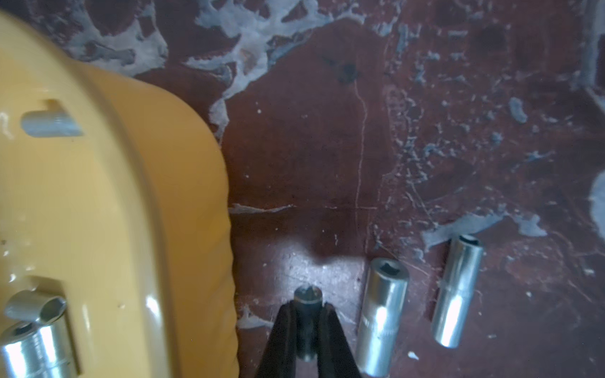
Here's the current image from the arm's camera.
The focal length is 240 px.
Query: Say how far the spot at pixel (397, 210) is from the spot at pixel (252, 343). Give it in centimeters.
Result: About 10.6 cm
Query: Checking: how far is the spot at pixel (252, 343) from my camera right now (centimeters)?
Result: About 14.0 cm
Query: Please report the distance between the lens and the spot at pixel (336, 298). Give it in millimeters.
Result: About 125 mm
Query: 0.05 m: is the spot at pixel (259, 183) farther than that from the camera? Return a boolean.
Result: True
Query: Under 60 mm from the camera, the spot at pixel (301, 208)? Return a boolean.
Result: False
